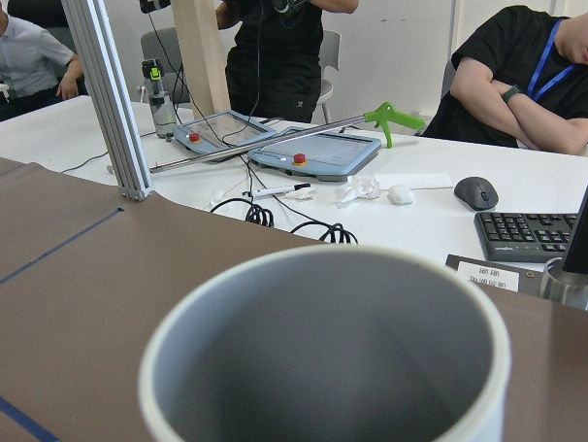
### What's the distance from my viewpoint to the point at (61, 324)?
roughly 0.568 m

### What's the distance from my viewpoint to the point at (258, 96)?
roughly 1.621 m

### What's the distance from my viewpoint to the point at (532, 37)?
roughly 1.363 m

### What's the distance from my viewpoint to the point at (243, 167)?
roughly 1.158 m

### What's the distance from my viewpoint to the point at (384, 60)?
roughly 2.412 m

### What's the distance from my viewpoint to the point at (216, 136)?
roughly 1.288 m

